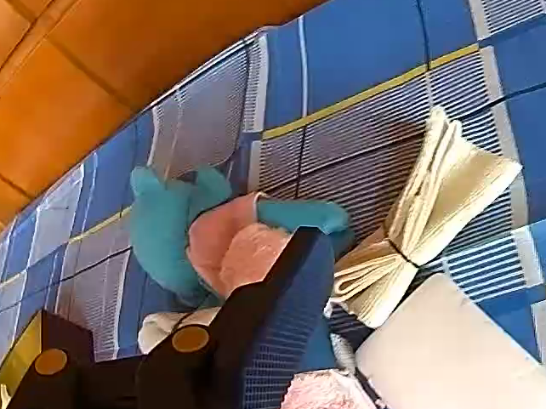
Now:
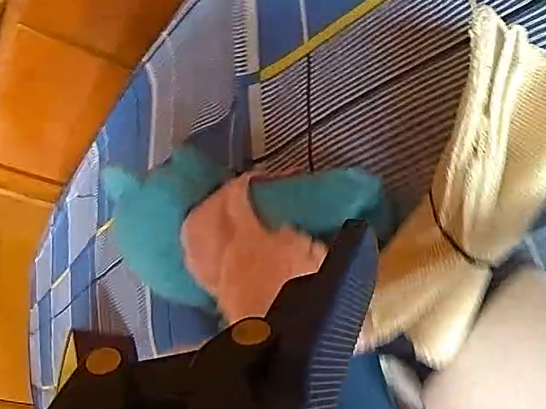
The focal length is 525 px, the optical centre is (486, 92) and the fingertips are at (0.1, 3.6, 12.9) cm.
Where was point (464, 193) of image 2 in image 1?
[407, 218]
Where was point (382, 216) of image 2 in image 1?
[346, 236]
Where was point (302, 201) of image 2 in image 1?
[295, 215]
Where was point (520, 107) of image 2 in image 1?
[449, 176]
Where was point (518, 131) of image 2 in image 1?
[444, 189]
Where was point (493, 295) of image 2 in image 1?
[415, 289]
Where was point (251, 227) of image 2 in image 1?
[254, 228]
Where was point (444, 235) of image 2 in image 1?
[390, 243]
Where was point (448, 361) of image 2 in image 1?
[378, 327]
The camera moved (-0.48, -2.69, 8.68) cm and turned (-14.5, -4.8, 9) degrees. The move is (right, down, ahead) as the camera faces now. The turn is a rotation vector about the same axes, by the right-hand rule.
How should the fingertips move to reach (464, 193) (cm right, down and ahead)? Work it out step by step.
Match in image 1: (407, 218)
Lens distortion: small
With the camera's turn undone = (407, 218) rotated by (14.5, 4.8, -9) degrees = (463, 90)
Shift in y = 90 - 193 = -103 px
Pixels from centre = 90 - 92 = -2 px
Depth = (focal length · move down - pixels from centre · move ahead) / shift = (525 · (-2.69) - (-2) · 8.68) / (-103) = (-1412.25 - (-17.36)) / (-103) = -1394.89 / (-103) = 13.5 cm
Right of the camera = (x - centre x) · depth / focal length = (464 - 486) · 13.5 / 525 = -0.6 cm
Down from the camera = (y - centre y) · depth / focal length = (193 - 92) · 13.5 / 525 = 2.6 cm
Offset = (right, down, depth) - fingertips = (-0.6, 2.6, 13.5) - (0.1, 3.6, 12.9) = (-0.7, -1.0, 0.6) cm
Would closing now pinch that exact spot? maybe
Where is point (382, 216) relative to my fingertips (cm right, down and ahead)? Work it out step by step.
Match in image 1: (346, 236)
Lens distortion: too large to triangulate
Estimated depth ≈ 17.9 cm
Right of the camera ≈ -3.7 cm
Down from the camera ≈ 4.4 cm
Offset = (right, down, depth) - fingertips = (-3.7, 4.4, 17.9) - (0.1, 3.6, 12.9) = (-3.8, 0.8, 5.0) cm
Would closing now pinch that exact spot? no
